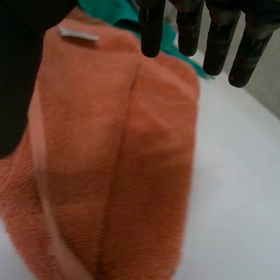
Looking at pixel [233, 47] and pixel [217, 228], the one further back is pixel [233, 47].
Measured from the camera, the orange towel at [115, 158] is twenty-two centimetres away.
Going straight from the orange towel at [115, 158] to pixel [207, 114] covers twenty-four centimetres.
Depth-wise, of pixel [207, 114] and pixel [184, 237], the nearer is pixel [184, 237].
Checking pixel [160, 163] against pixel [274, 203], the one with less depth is pixel [160, 163].
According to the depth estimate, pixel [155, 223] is nineteen centimetres from the camera.
